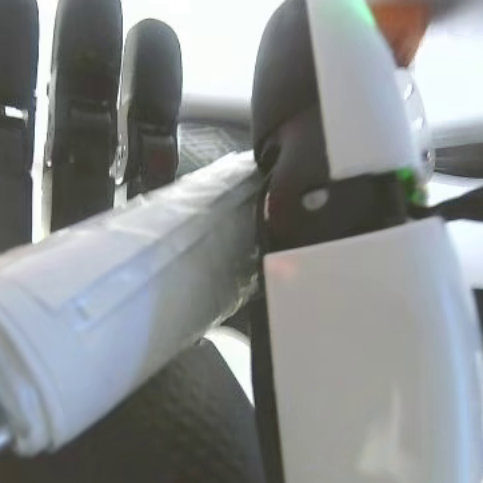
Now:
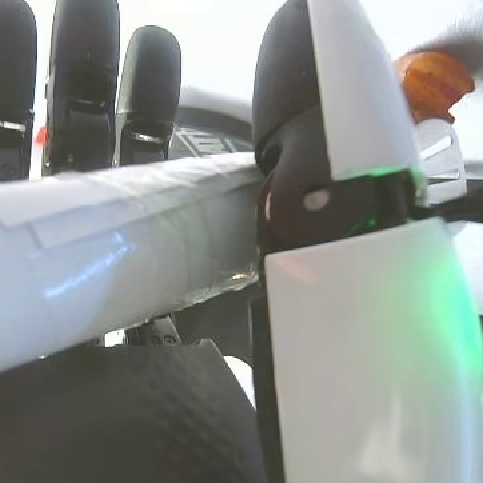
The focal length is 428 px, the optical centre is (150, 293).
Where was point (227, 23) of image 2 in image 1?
[198, 31]
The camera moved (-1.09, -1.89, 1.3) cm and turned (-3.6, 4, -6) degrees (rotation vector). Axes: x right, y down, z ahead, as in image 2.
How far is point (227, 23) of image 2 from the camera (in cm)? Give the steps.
In image 1: (198, 31)
Lens distortion: too large to triangulate
Depth ≈ 19.2 cm
